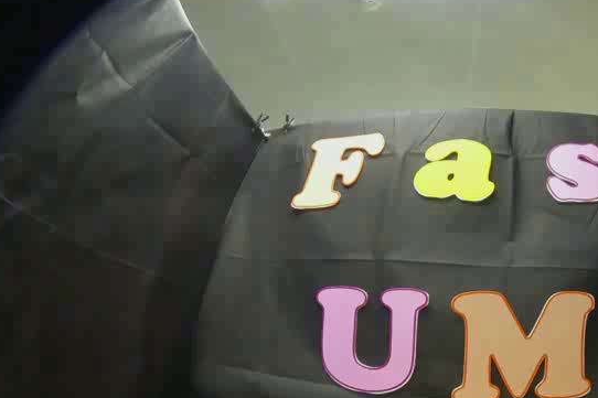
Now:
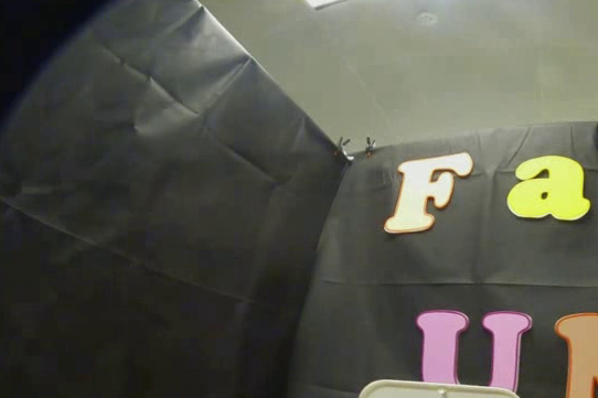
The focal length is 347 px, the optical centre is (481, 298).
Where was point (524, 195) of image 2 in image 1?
[431, 176]
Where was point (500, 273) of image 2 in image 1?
[400, 251]
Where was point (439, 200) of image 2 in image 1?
[347, 177]
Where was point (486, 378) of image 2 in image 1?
[384, 355]
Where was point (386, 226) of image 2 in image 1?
[293, 202]
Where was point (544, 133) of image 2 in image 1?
[458, 118]
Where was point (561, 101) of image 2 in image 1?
[486, 92]
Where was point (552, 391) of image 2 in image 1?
[449, 369]
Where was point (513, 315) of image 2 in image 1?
[411, 292]
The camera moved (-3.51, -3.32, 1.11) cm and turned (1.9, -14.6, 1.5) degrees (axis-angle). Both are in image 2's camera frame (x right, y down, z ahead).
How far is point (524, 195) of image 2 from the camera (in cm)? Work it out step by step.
Match in image 1: (431, 176)
Lens distortion: too large to triangulate
Depth by eye ≈ 92.8 cm
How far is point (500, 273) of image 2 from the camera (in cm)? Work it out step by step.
Match in image 1: (400, 251)
Lens distortion: too large to triangulate
Depth by eye ≈ 85.9 cm
